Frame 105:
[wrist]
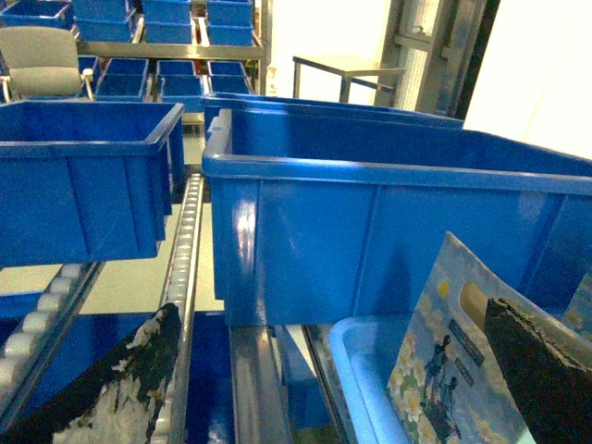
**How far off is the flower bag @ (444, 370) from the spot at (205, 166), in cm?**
roughly 22.2 cm

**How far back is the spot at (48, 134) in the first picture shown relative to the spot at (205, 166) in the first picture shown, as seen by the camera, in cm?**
roughly 52.0 cm

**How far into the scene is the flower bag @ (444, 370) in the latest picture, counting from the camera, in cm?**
roughly 24.3 cm

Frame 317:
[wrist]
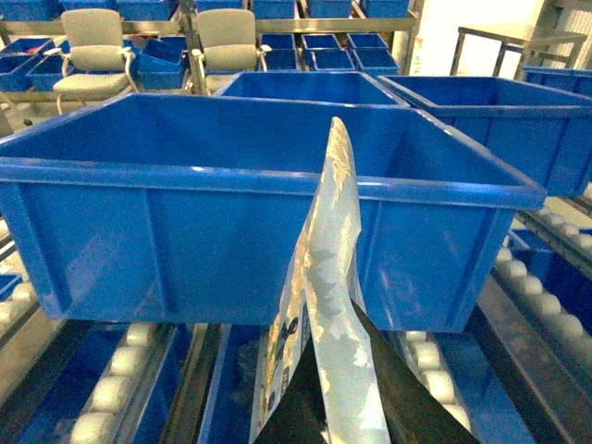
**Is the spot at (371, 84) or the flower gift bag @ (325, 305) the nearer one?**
the flower gift bag @ (325, 305)

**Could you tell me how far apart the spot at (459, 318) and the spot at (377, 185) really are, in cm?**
roughly 18.1 cm

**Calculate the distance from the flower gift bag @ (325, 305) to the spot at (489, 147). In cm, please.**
roughly 67.1 cm

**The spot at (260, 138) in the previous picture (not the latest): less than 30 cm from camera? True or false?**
false

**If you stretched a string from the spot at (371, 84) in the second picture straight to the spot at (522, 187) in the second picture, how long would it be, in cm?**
roughly 58.3 cm

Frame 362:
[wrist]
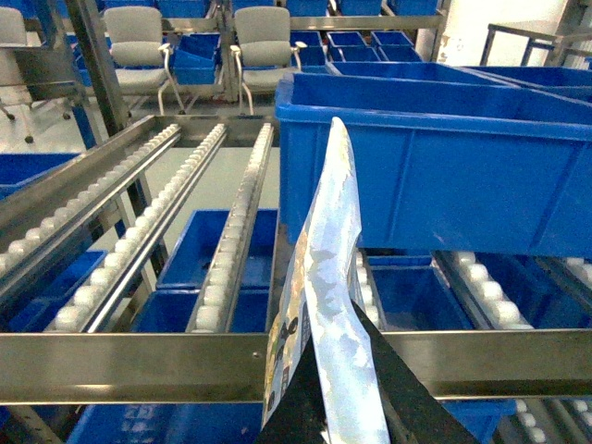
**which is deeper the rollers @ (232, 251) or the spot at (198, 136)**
the spot at (198, 136)

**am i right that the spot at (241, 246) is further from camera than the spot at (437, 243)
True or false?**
true

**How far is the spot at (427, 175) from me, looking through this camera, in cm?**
roughly 42.8 cm

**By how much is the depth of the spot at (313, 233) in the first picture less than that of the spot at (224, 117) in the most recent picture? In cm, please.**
76.4 cm

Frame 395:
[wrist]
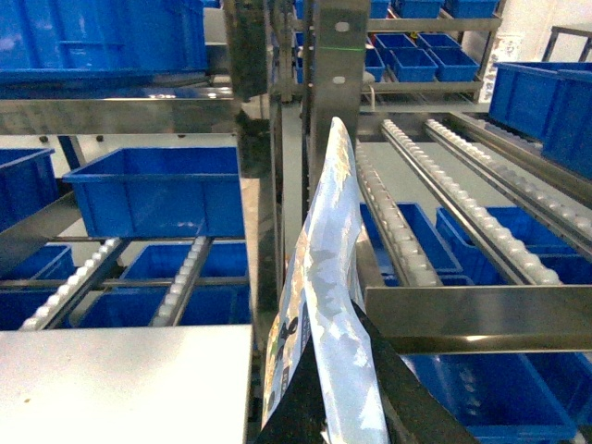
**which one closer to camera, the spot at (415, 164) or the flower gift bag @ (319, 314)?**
the flower gift bag @ (319, 314)

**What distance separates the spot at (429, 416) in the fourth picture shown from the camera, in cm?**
roughly 6.1 cm

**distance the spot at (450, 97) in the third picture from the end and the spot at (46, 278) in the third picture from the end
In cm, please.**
roughly 99.1 cm

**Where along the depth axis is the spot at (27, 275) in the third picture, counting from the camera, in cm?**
roughly 52.3 cm

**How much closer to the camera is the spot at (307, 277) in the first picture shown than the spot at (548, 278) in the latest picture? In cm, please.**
10.7 cm

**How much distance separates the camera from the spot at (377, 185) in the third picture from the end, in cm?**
roughly 28.9 cm

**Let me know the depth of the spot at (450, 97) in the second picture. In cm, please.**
roughly 99.8 cm

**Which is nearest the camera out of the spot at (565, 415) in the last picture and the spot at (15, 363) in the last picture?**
the spot at (15, 363) in the last picture

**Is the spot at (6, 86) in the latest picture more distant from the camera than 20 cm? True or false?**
true

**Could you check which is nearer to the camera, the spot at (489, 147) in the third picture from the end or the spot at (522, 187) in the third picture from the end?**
the spot at (522, 187) in the third picture from the end

